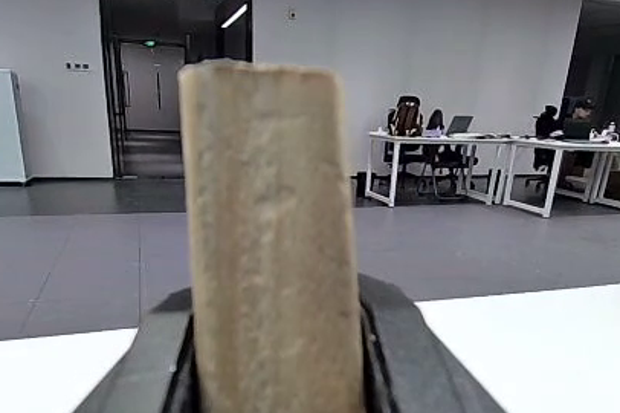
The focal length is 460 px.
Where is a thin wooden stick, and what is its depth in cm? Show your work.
Location: (275, 279)
Endpoints: (197, 350), (359, 340)
Apparent size = √((359 − 197)² + (350 − 340)²) = 162 px
Real size ≈ 2.3 cm
Distance = focal length × real size ÷ apparent size = 460 × 2.3 ÷ 162 = 6.5 cm
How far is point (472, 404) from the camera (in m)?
0.06
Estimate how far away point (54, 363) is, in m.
0.42
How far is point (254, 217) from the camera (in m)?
0.06
